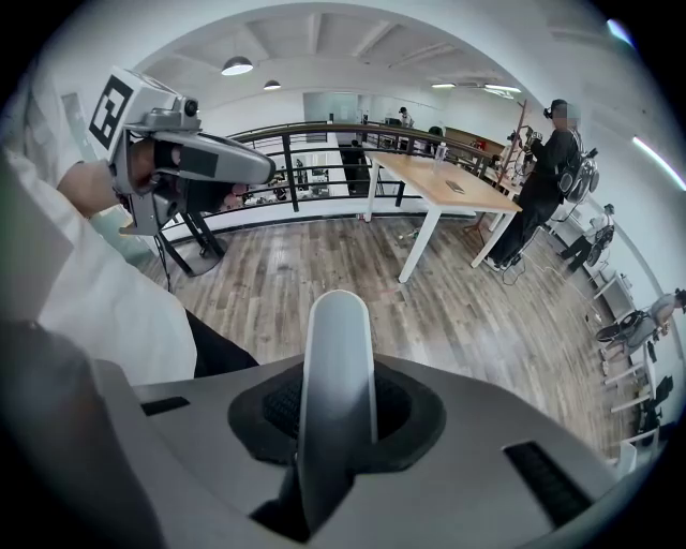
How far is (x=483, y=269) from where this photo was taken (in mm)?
1423

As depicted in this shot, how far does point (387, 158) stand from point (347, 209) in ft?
2.538

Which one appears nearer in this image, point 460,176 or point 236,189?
point 236,189

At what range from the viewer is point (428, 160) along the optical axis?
1.297m

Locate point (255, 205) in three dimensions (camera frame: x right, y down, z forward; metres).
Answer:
(-1.054, -0.826, 1.770)

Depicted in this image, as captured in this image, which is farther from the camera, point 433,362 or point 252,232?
point 252,232

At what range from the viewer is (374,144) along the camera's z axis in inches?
209.11

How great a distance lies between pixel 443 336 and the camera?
3.306ft

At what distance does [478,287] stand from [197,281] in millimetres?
2679

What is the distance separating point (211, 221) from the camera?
1702 millimetres

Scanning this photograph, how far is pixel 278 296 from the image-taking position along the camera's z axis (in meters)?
1.191

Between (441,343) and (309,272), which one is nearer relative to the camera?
(441,343)

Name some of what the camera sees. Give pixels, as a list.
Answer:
- dustpan (338, 354)

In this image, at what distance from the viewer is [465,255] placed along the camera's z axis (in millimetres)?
1545

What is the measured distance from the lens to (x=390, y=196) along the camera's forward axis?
6.084 feet

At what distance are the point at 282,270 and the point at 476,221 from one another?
2849mm

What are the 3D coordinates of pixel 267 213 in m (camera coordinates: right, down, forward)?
(-0.883, -0.700, 1.771)

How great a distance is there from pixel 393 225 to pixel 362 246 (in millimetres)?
561
